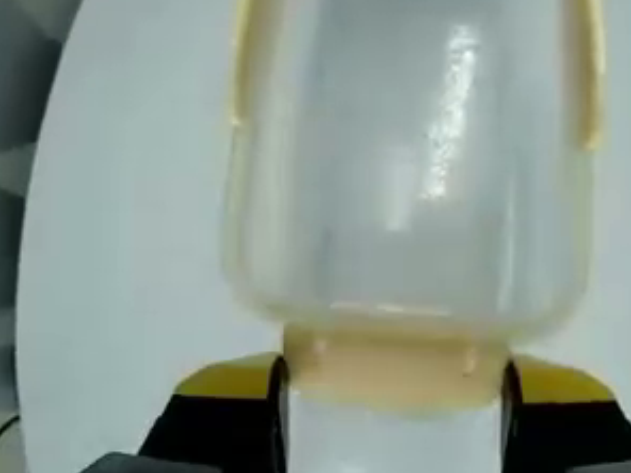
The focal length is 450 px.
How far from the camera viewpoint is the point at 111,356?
0.848 ft

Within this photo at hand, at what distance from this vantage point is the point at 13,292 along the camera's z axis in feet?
0.96

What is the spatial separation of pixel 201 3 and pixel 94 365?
0.24m

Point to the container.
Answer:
(412, 103)

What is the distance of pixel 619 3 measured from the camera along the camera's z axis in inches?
8.32

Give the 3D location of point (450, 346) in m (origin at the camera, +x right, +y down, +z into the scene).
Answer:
(0.036, 0.031, 0.119)

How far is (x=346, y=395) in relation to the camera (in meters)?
0.12

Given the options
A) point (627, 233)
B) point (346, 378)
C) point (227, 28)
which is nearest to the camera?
point (346, 378)

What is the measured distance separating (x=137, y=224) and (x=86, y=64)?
12.0 centimetres

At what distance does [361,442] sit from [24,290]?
24.2cm

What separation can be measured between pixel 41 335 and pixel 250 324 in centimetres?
16.0

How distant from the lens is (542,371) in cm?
9.7

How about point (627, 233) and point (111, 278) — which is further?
point (111, 278)

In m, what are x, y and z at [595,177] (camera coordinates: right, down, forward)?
(0.154, -0.028, 0.214)

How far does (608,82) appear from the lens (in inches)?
8.39

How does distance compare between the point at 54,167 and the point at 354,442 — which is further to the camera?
the point at 54,167

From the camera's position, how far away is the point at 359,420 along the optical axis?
234mm

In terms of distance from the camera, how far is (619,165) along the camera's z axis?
0.21 m
